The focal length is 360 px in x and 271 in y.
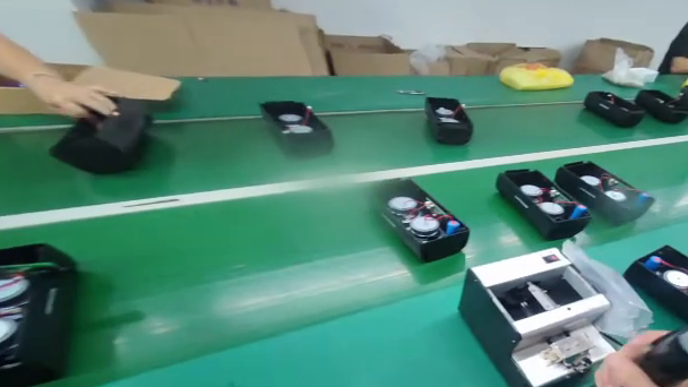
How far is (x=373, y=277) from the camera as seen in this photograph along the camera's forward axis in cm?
60.7

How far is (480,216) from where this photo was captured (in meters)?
1.933

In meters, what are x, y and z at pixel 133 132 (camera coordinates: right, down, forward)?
(-0.384, -0.137, 1.016)

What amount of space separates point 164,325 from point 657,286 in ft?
2.471

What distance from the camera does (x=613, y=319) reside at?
0.941 ft

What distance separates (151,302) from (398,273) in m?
0.356

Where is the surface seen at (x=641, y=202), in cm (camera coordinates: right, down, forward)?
(57.3, -0.9, 59.5)

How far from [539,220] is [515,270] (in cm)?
28.8

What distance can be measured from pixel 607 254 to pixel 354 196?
1.668ft

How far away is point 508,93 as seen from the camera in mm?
1402

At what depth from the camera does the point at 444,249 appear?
584 mm

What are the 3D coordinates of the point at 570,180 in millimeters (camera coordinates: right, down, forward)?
(468, -65, 712)

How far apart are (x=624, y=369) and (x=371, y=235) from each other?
499 millimetres

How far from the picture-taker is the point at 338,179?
2.519 ft

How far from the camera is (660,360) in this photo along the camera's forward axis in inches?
6.80

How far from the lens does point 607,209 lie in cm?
62.9

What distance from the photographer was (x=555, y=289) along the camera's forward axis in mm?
385
